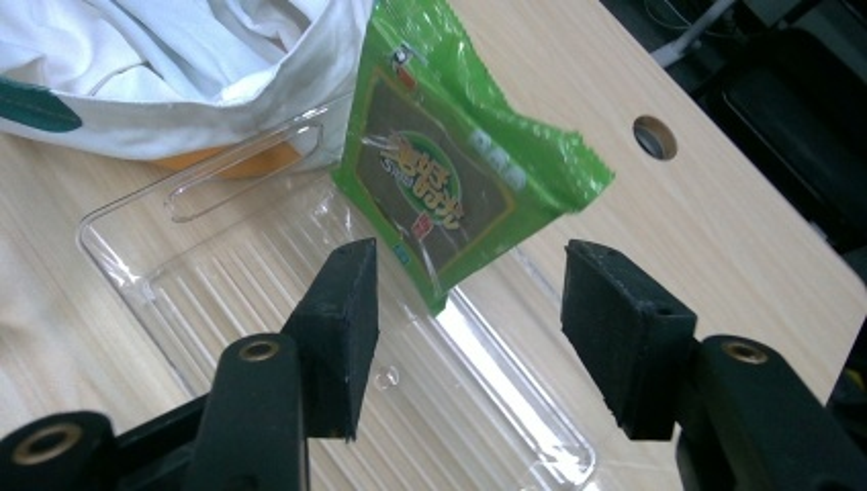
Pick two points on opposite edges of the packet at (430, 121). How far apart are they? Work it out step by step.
Physical span ≈ 10.6 cm
Endpoints: (366, 36), (521, 240)
Span in pixels = √((521 - 366)² + (240 - 36)²) = 256 px
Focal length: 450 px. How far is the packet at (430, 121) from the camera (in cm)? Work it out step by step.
Distance = focal length · physical span / span in pixels = 450 · 10.6 / 256 = 18.6 cm
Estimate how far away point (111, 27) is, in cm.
27.2
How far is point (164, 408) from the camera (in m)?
0.225
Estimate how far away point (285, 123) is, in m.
0.224
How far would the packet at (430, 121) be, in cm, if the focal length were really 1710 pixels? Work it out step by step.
Distance = focal length · physical span / span in pixels = 1710 · 10.6 / 256 = 70.8 cm
